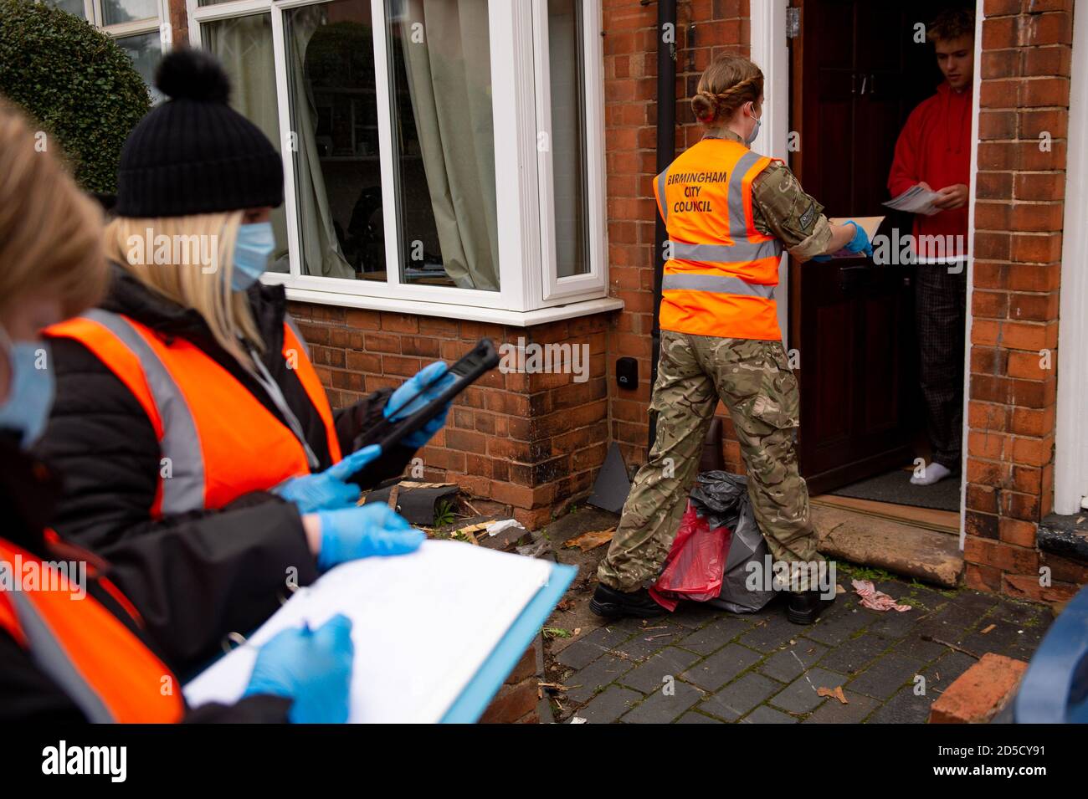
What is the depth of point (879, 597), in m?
4.488
